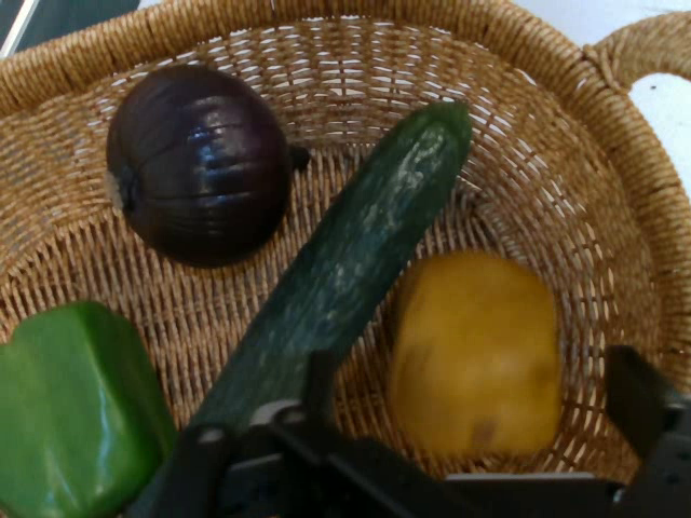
Suppose this photo were printed on window glass so it reads correctly from indoors. Seen from outdoors, is the green pepper at (77, 416) to the right or left of the dark purple onion at (200, 163)?
Answer: right
With pixel columns counted from the left edge, is the centre column minus the green pepper at (77, 416)'s column positive or negative?
Answer: positive
To wedge a folded napkin into the gap between the long dark green cucumber at (346, 259) and the dark purple onion at (200, 163), which side of the dark purple onion at (200, 163) should it go against, from the camera's view: left or right?
Answer: right
